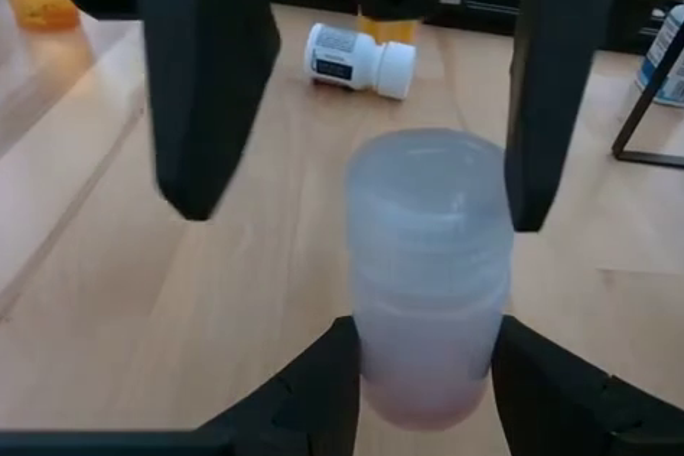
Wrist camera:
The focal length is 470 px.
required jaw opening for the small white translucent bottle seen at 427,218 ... 3.1 centimetres
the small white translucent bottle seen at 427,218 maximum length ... 6.6 centimetres
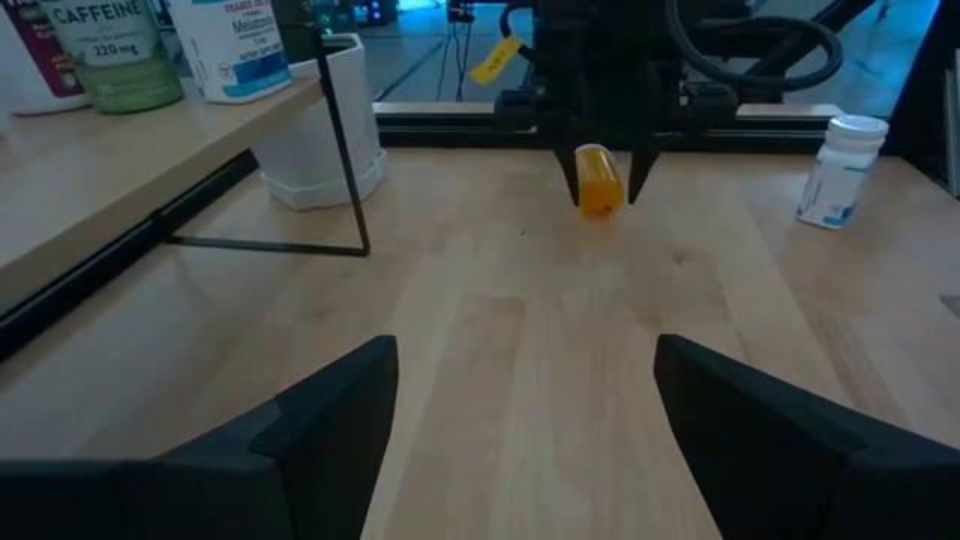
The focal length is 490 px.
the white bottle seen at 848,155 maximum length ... 8.9 centimetres
